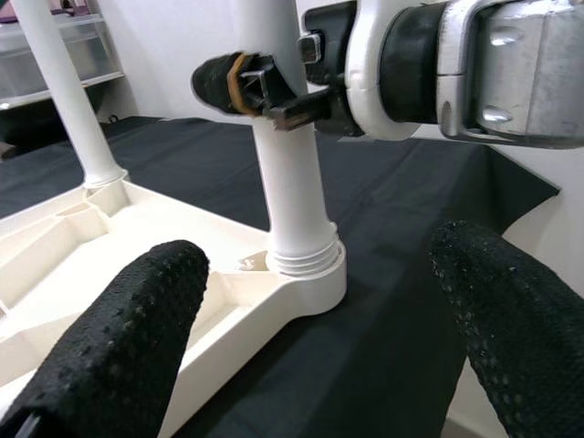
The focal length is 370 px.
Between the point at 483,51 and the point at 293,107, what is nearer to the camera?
the point at 483,51

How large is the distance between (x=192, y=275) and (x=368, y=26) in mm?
120

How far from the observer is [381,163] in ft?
1.51

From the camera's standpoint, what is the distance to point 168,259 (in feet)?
0.27

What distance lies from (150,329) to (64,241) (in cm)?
36.9

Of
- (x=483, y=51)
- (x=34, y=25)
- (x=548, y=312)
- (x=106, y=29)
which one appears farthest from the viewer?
(x=106, y=29)

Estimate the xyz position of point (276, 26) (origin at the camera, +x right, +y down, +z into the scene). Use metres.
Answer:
(-0.009, -0.087, 0.173)

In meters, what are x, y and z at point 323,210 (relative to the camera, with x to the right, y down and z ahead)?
(0.018, -0.004, 0.246)

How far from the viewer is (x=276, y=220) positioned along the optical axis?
0.782 feet

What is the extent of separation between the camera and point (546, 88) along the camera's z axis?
4.40 inches

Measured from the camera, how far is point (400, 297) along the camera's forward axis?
0.27 meters

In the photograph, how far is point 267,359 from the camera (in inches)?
9.06

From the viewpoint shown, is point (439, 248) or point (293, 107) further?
point (293, 107)

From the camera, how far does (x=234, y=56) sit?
0.585ft

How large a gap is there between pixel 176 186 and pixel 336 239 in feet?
0.96

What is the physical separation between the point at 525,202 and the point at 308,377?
13.98 inches

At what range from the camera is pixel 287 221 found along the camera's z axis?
23.7 centimetres

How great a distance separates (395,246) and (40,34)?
15.84 inches

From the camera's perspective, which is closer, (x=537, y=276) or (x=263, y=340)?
(x=537, y=276)

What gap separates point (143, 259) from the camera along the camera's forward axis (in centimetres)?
8.4

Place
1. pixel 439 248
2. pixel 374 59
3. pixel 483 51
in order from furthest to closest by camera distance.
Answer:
pixel 374 59
pixel 483 51
pixel 439 248

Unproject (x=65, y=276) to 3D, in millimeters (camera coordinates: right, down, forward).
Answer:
(-210, 55, 341)

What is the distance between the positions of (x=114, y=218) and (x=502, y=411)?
1.402 ft
